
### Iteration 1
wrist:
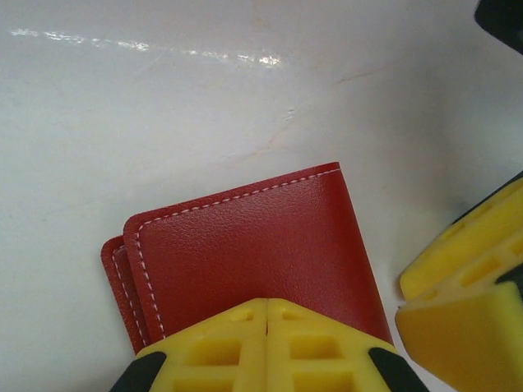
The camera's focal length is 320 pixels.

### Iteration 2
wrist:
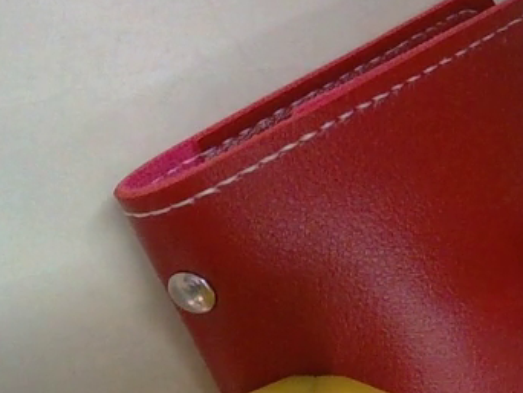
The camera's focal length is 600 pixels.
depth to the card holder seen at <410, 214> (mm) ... 87
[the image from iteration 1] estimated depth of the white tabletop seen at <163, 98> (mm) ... 104
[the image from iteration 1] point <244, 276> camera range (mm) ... 93
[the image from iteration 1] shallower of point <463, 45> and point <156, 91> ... point <156, 91>
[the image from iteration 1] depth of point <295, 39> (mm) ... 119
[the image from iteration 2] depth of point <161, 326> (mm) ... 91
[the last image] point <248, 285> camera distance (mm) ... 81
